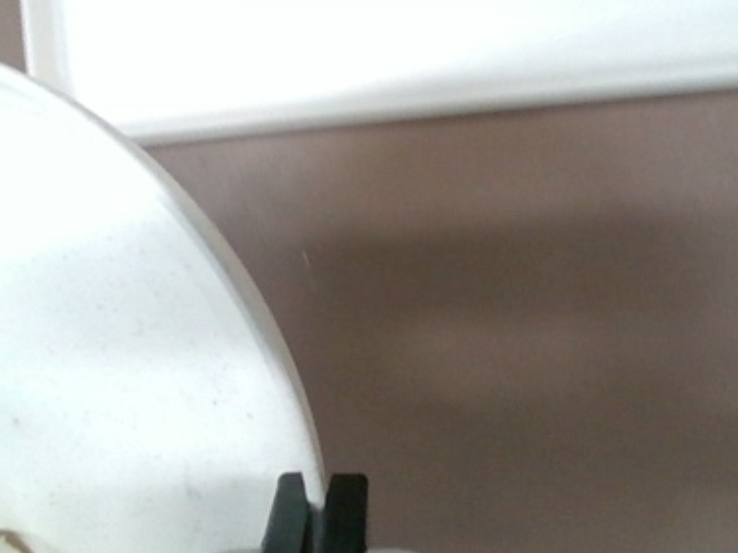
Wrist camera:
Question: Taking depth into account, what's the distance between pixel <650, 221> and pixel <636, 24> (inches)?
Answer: 2.1 inches

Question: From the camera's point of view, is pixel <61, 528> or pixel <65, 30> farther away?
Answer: pixel <65, 30>

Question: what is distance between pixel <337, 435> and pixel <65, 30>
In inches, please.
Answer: 7.7 inches

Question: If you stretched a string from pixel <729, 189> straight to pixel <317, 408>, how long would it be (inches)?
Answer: 6.1 inches

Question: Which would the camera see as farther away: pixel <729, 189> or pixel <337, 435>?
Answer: pixel <337, 435>

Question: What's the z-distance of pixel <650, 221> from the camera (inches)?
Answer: 8.3 inches

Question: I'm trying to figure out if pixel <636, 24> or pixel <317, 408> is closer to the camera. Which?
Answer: pixel <636, 24>

